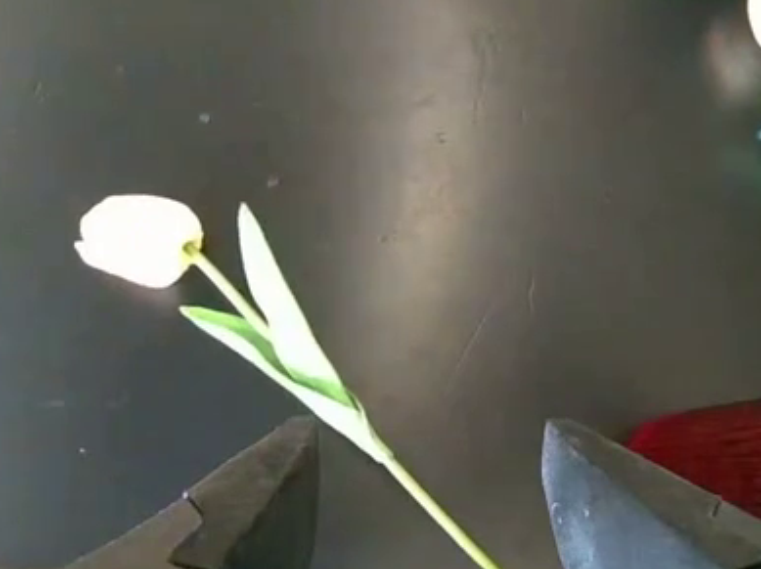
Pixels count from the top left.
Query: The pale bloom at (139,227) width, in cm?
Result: 4.5 cm
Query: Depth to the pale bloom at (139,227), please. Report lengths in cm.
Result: 25.7 cm
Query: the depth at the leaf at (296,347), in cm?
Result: 25.4 cm
